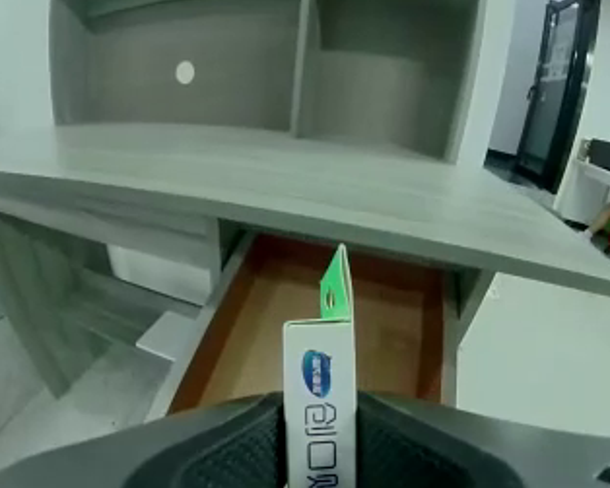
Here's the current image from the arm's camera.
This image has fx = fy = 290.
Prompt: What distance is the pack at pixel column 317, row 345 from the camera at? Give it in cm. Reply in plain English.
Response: The camera's distance to the pack at pixel column 317, row 345 comes out to 9.3 cm.

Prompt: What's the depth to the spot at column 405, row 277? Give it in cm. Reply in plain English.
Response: The camera's distance to the spot at column 405, row 277 comes out to 28.9 cm.

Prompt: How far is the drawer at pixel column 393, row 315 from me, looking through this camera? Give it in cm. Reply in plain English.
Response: From the look of it, the drawer at pixel column 393, row 315 is 27.4 cm from the camera.

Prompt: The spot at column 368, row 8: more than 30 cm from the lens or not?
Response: Yep.

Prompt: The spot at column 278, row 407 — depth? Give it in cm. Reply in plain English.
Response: Looking through the camera, the spot at column 278, row 407 is about 8.6 cm away.

